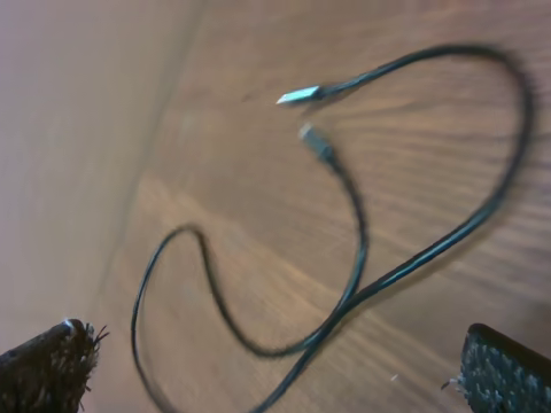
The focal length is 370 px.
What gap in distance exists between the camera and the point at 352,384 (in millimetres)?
206

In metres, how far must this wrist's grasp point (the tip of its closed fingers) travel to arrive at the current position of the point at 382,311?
0.12

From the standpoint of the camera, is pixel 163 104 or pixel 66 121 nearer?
pixel 66 121

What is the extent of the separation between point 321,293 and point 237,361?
0.10 m

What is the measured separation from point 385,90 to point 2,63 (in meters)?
0.44

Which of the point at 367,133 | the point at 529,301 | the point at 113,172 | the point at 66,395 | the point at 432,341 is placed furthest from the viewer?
the point at 113,172

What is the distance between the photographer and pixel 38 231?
0.49 m

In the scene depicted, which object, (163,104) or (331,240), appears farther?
(163,104)

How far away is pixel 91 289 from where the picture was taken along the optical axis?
54.5 centimetres

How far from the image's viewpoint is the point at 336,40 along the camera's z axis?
11.40 inches

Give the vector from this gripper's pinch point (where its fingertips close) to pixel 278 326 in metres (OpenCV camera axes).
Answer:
(0.001, 0.049, 0.166)

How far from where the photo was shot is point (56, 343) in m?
0.08

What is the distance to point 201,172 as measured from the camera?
400 mm

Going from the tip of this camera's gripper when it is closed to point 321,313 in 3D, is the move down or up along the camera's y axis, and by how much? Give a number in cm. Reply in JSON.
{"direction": "down", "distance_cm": 3.3}

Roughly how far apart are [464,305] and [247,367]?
165mm

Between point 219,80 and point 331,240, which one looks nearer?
point 331,240

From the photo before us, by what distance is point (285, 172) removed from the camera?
295mm

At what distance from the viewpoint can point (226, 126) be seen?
1.258ft

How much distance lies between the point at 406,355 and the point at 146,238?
363 mm

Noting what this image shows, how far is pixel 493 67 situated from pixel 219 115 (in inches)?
10.84

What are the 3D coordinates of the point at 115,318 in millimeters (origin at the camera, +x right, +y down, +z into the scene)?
(-206, 144, 481)

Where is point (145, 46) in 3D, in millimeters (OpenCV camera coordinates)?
(-181, -222, 517)

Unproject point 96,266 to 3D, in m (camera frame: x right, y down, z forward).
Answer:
(-0.259, 0.087, 0.544)

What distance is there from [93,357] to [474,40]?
23.0cm

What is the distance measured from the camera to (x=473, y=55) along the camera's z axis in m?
0.20

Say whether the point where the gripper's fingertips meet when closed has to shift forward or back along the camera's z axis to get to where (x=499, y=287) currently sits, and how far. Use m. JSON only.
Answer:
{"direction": "forward", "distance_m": 0.069}

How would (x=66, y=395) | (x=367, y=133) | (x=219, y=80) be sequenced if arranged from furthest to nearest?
(x=219, y=80), (x=367, y=133), (x=66, y=395)
